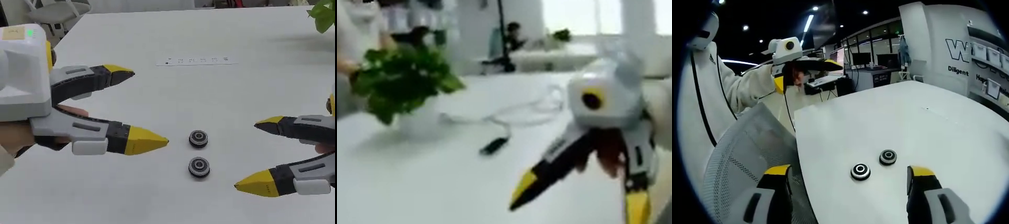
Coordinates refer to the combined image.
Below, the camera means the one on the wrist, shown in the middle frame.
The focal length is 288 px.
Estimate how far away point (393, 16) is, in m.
3.268
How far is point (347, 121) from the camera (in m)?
1.220
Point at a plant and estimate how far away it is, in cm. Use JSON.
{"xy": [401, 78], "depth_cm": 81.8}
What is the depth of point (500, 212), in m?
0.490
